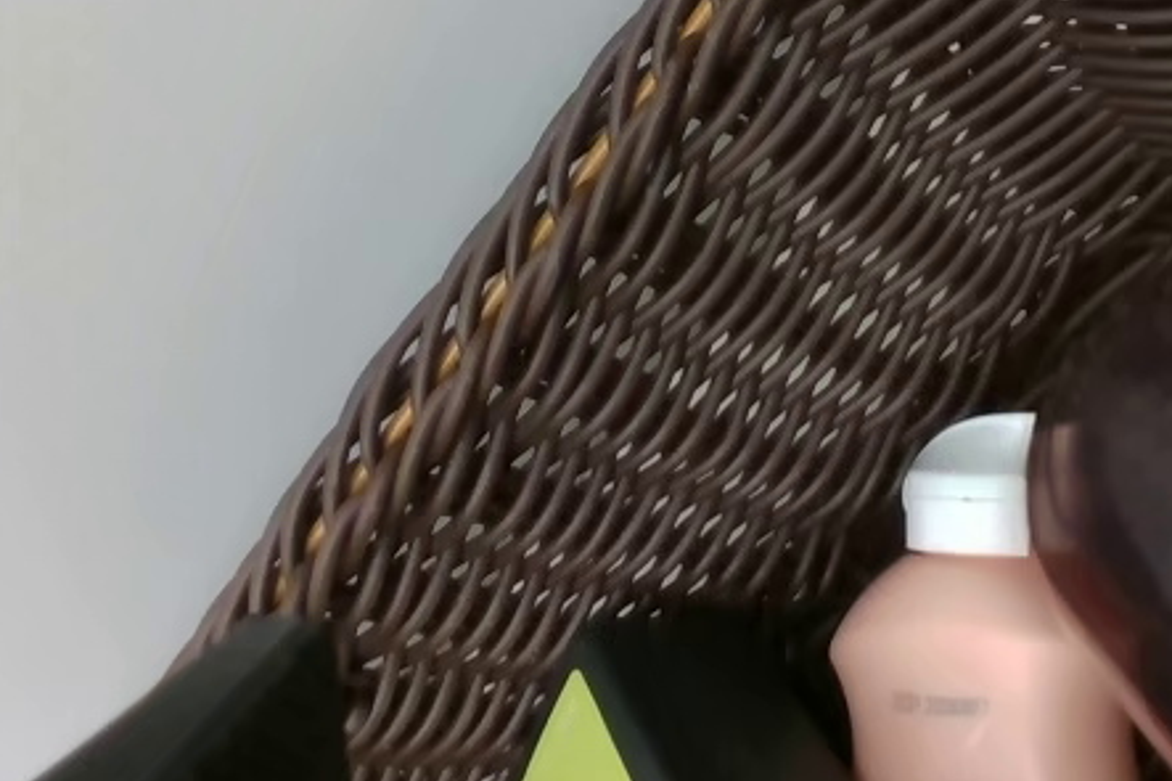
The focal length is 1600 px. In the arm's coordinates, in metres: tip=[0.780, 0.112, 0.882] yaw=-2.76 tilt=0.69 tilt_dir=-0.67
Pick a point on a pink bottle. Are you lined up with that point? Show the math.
Pink bottle: at (985, 739)
Going straight down, the gripper lands at: (1119, 619)
Gap right in the picture ~ -0.019 m
Gap up in the picture ~ -0.016 m
Picture right, in the arm's axes = (cos(yaw), sin(yaw)) = (cos(-2.76), sin(-2.76)) = (-0.928, -0.372)
Picture up, in the arm's axes = (-sin(yaw), cos(yaw)) = (0.372, -0.928)
Move = gap right * picture right + gap up * picture up = -0.019 * (-0.928, -0.372) + (-0.016) * (0.372, -0.928) = (0.012, 0.022) m
Goal = tip + move = (0.780, 0.112) + (0.012, 0.022) = (0.792, 0.134) m
Length of the move = sqrt(0.012**2 + 0.022**2) = 0.025 m
Lined up (within 0.02 m)? 0.025 >= 0.02, so no
